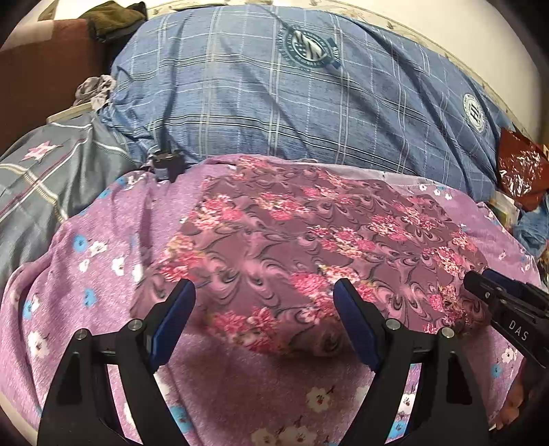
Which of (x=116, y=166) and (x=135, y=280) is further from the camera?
(x=116, y=166)

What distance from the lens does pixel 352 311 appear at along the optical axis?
0.288ft

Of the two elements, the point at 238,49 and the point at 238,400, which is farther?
the point at 238,49

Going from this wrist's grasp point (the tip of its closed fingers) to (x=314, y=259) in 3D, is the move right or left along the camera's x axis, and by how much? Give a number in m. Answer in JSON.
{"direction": "right", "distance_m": 0.046}

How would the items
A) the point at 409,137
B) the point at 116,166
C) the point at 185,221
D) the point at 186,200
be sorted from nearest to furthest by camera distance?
the point at 185,221
the point at 186,200
the point at 116,166
the point at 409,137

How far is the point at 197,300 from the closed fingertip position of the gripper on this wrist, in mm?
55

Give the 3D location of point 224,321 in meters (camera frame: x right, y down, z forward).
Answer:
(-0.028, 0.068, 0.136)

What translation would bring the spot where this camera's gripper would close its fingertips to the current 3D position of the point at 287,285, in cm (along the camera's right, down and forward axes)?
(1.8, 1.4, 3.2)

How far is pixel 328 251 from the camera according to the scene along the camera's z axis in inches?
7.77

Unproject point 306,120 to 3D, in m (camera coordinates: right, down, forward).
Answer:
(0.083, -0.207, 0.379)

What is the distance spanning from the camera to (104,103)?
0.37 metres

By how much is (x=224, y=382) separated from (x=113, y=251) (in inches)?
7.02

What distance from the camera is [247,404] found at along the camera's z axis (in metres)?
0.11

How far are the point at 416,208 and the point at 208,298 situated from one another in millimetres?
344

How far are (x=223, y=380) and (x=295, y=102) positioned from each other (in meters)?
0.45

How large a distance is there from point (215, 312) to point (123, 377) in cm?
10.0

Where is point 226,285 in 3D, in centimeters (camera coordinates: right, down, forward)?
(-2.9, 4.8, 15.8)

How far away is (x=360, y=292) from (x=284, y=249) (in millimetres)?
79

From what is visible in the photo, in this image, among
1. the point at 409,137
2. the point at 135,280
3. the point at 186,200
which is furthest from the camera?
the point at 409,137

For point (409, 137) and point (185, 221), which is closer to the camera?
point (185, 221)

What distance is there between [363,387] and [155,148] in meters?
0.50

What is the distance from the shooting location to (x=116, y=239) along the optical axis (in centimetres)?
20.8

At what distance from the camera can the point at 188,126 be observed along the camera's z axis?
388mm

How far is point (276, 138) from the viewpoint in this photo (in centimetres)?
38.8

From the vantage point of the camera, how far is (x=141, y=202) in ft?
0.86

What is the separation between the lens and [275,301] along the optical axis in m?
0.15

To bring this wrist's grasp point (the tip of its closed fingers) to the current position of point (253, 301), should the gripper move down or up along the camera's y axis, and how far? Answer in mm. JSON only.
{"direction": "down", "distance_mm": 23}
